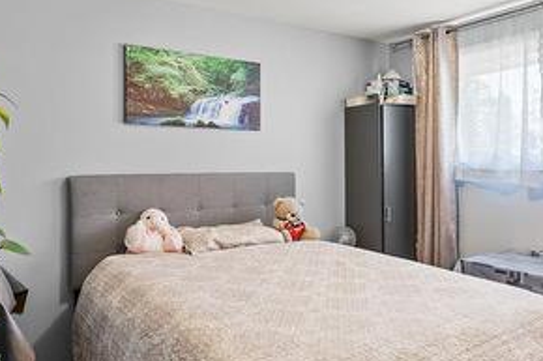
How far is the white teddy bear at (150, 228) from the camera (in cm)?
282.8
